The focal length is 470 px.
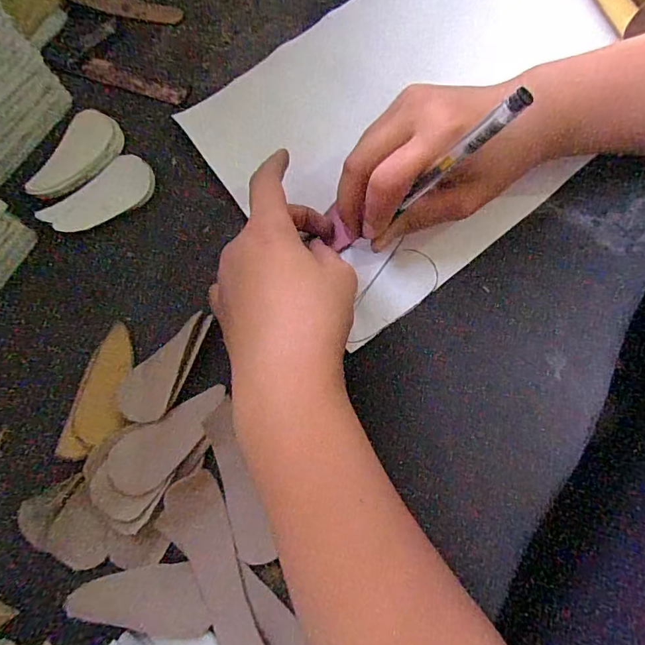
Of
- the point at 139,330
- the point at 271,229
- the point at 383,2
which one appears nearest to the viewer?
the point at 271,229

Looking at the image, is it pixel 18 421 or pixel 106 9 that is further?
pixel 106 9

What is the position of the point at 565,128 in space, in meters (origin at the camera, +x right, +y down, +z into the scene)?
(0.137, -0.109, 0.259)

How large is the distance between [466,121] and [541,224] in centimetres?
9.9

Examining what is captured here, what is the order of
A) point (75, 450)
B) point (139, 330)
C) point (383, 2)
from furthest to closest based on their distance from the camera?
point (383, 2), point (139, 330), point (75, 450)

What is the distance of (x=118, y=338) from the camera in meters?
0.288

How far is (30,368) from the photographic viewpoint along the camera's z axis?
0.292m

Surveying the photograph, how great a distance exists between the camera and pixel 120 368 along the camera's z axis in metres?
0.279

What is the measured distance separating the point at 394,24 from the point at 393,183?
0.200 metres

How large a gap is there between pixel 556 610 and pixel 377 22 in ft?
1.274

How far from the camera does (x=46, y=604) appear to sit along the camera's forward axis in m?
0.244

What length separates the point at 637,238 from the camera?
27.6cm

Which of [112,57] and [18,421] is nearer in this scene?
[18,421]

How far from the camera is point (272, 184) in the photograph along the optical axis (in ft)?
0.809

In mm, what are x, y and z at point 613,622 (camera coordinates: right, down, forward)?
(137, 141, 220)

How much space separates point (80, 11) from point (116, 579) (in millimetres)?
386

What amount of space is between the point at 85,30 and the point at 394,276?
0.975 feet

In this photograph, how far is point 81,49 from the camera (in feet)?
1.131

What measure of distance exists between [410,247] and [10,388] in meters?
0.257

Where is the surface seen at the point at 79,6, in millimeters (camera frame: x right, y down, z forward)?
(-182, -237, 350)

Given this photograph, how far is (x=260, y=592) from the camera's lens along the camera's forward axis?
241 millimetres

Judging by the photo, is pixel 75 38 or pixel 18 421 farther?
pixel 75 38

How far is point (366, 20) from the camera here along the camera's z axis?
34.4 centimetres
